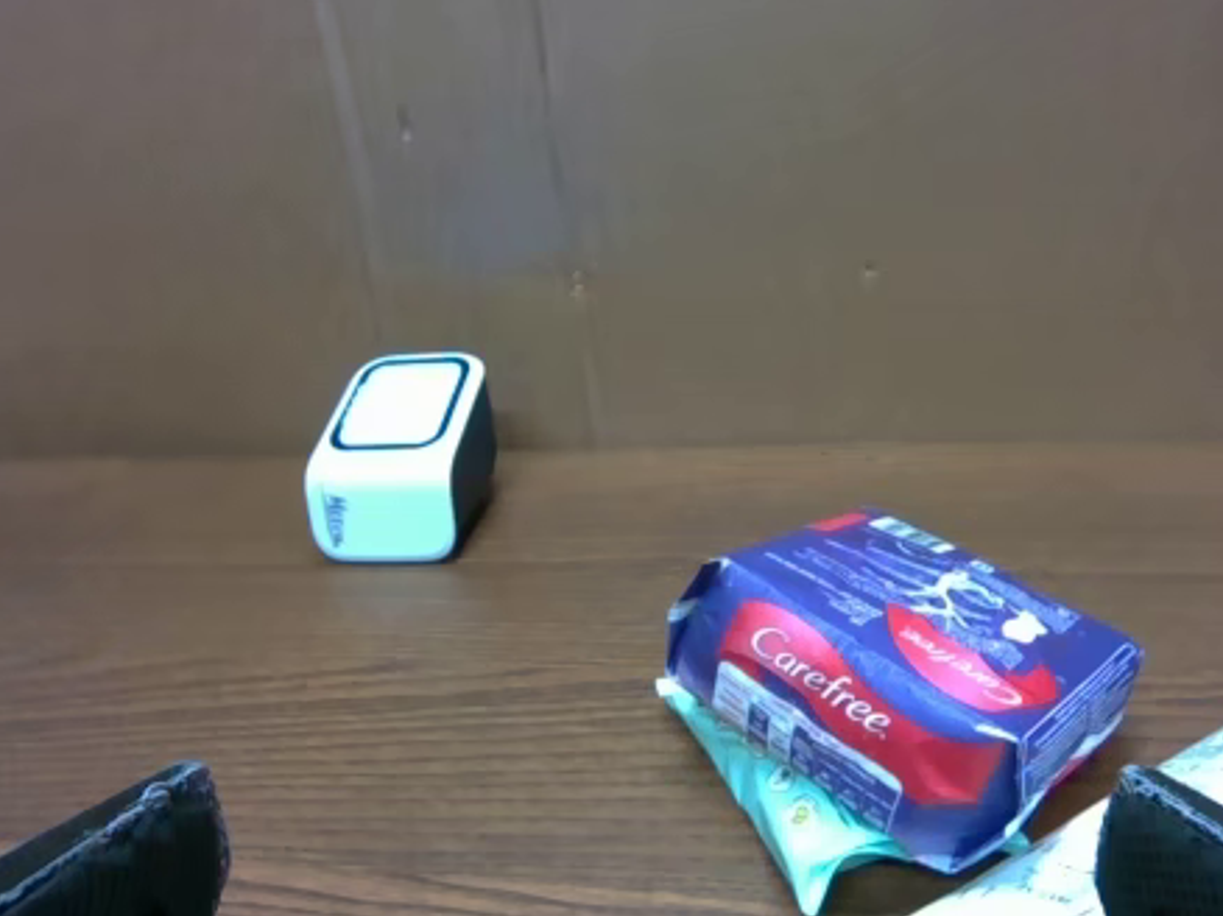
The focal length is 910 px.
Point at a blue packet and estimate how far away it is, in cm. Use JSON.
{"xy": [906, 680], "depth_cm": 27.0}
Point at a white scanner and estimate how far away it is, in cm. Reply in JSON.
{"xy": [400, 462], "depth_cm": 51.3}
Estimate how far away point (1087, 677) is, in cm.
29.1
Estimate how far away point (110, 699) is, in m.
0.436
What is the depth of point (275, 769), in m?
0.379
